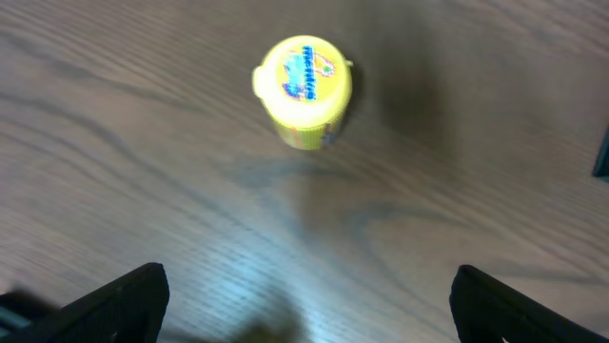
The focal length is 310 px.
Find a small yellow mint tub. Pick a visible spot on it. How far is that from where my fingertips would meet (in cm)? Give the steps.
Where the fingertips would meet: at (303, 281), depth ≈ 9.5 cm
Small yellow mint tub: at (303, 72), depth ≈ 17.8 cm
Ahead = object depth - fingertip depth = 17.8 - 9.5 = 8.3 cm
Right of the fingertips ≈ -0.1 cm
Down from the fingertips ≈ -9.1 cm
Distance = √(ahead² + right² + down²) = √(8.3² + (-0.1)² + (-9.1)²) = 12.3 cm
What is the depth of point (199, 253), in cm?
25.8
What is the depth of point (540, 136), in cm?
26.3
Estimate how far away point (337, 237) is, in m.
0.257
